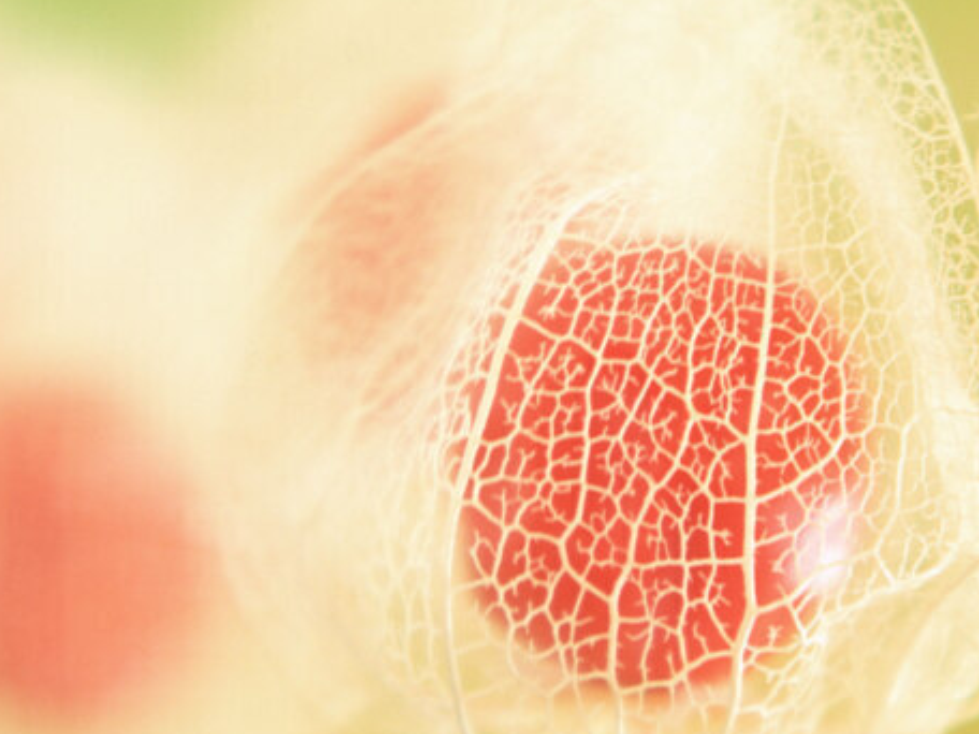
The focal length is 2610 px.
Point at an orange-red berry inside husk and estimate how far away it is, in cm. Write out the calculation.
Location: (664, 466)
Opposite edges: (623, 687), (705, 245)
Apparent span = √((705 − 623)² + (687 − 245)²) = 450 px
Physical span ≈ 1.5 cm
Distance = focal length × physical span / apparent span = 2610 × 1.5 / 450 = 8.7 cm
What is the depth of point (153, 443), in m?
0.103
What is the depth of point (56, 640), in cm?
10.3
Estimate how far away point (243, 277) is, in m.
0.102
